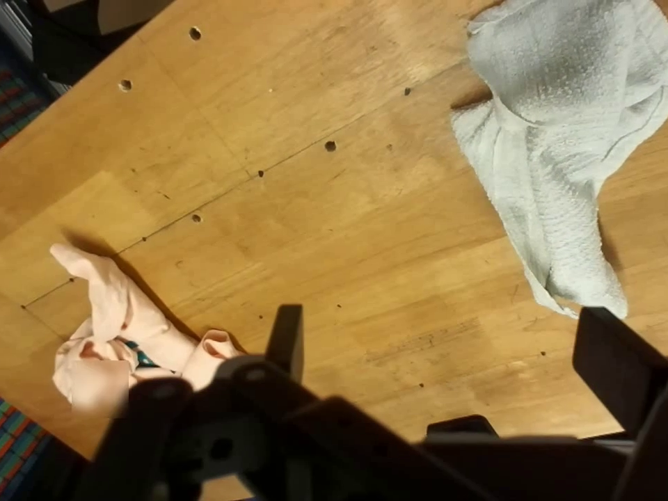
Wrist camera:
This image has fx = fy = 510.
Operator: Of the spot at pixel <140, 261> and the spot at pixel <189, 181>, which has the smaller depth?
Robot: Pretty sure it's the spot at pixel <189, 181>.
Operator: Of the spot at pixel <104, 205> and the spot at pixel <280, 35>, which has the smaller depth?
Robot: Pretty sure it's the spot at pixel <280, 35>.
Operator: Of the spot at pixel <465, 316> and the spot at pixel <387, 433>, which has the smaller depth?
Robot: Pretty sure it's the spot at pixel <387, 433>.
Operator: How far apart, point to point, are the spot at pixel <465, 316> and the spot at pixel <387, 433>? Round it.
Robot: Just about 43cm.
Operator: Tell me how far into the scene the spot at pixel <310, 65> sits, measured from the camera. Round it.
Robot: 38cm.
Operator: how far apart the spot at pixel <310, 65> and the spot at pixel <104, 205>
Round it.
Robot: Close to 26cm.
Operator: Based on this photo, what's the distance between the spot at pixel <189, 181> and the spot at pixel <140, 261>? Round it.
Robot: I get 13cm.
